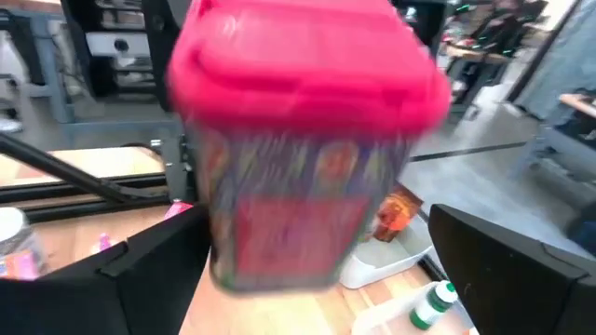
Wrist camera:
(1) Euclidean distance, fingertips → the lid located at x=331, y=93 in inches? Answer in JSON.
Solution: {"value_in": 2.5}
